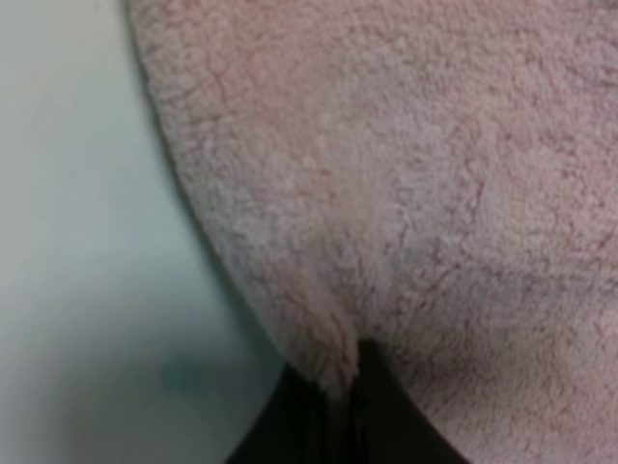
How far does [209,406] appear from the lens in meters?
0.113

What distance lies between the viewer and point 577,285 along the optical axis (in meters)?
0.105

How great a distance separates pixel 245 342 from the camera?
113 mm

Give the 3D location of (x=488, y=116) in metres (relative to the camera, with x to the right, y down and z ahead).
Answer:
(0.030, -0.020, 0.100)

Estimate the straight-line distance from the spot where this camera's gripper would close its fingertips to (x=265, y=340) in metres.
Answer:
0.016

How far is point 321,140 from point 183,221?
0.028 meters

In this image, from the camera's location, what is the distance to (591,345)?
4.32 inches

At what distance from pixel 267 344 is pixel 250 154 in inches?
1.47

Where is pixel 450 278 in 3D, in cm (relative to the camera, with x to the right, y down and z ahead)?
(2.4, 0.8, 10.4)

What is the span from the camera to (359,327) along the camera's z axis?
0.107 meters

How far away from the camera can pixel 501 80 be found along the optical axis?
99mm

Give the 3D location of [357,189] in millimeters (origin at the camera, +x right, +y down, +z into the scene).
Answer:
(8, -8, 102)

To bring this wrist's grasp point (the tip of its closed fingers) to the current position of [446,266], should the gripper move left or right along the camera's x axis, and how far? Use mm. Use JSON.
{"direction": "right", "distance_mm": 21}

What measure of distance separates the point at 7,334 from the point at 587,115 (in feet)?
0.355

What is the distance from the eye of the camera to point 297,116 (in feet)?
0.330

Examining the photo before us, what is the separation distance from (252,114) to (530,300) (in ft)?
0.193

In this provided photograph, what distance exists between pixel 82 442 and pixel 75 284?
0.033 metres

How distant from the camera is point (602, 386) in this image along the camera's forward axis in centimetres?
11.3

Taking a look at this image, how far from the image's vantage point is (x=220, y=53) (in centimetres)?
9.8

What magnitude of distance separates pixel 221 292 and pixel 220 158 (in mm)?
25

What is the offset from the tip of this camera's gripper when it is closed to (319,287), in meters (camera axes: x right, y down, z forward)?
(-0.001, -0.020, -0.015)
